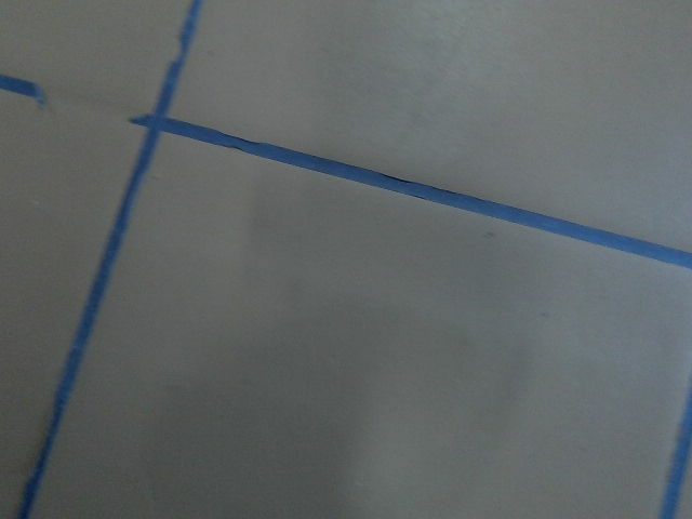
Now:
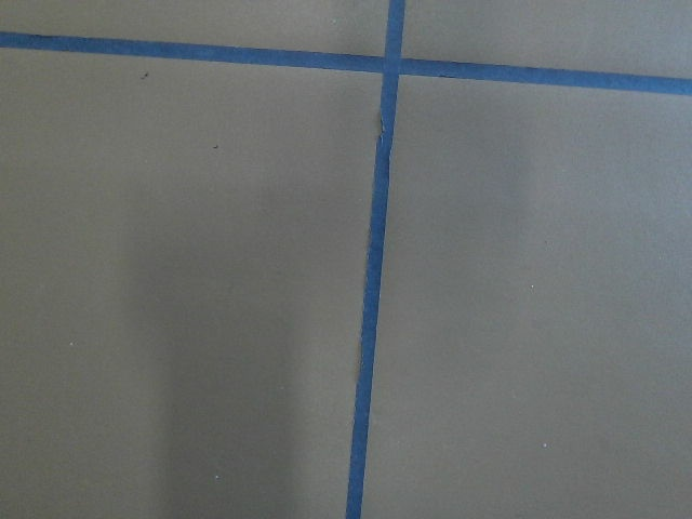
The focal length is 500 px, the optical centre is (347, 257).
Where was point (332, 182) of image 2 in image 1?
[647, 370]
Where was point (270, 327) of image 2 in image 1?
[567, 505]
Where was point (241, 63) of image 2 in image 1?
[576, 242]
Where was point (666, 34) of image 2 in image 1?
out of view
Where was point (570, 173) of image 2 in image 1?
out of view
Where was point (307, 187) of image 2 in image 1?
[623, 371]
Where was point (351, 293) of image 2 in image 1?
[652, 484]
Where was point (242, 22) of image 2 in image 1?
[582, 205]
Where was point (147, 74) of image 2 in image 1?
[484, 235]
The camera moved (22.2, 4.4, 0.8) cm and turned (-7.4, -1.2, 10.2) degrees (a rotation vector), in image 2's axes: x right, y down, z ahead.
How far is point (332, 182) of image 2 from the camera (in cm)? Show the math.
In image 1: (647, 370)
Lens distortion: small
With the camera's turn undone = (647, 370) rotated by (7.4, 1.2, -10.2) degrees = (667, 250)
Parallax in x = 667 - 332 = 335 px
Pixels from centre = 667 - 347 = 320 px
Depth = (focal length × move right - pixels from centre × move ahead) / parallax = (500 × 22.2 - 320 × 0.8) / 335 = (11100 - 256) / 335 = 10844 / 335 = 32.4 cm
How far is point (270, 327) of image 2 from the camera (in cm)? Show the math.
In image 1: (567, 505)
Lens distortion: small
With the camera's turn undone = (567, 505) rotated by (7.4, 1.2, -10.2) degrees = (602, 390)
Parallax in x = 602 - 270 = 332 px
Pixels from centre = 602 - 347 = 255 px
Depth = (focal length × move right - pixels from centre × move ahead) / parallax = (500 × 22.2 - 255 × 0.8) / 332 = (11100 - 204) / 332 = 10896 / 332 = 32.8 cm
